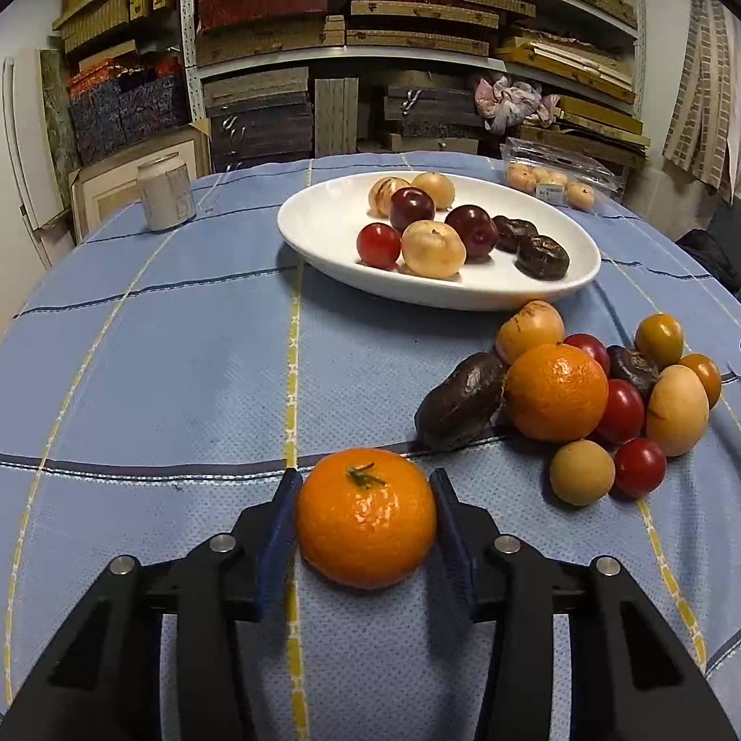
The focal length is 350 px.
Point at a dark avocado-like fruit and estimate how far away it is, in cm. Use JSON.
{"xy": [459, 399], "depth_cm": 12.4}
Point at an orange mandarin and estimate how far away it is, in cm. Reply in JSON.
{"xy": [366, 533], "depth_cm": 9.2}
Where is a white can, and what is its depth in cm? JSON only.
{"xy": [165, 191], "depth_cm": 30.6}
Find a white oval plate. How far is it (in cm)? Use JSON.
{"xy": [330, 228], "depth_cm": 27.7}
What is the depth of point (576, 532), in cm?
11.8
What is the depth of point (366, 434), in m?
0.15
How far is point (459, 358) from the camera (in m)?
0.18
